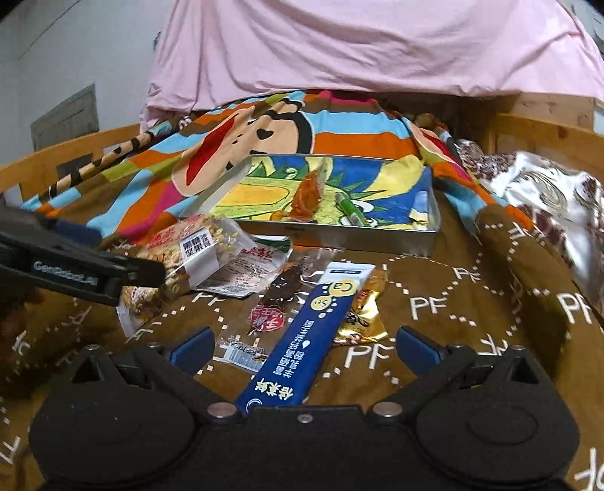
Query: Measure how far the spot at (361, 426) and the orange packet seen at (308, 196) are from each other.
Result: 34.5 cm
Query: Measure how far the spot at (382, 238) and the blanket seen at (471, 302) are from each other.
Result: 12.6 cm
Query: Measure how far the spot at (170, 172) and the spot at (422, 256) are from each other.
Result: 46.4 cm
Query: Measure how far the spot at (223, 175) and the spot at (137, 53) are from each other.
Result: 117.9 cm
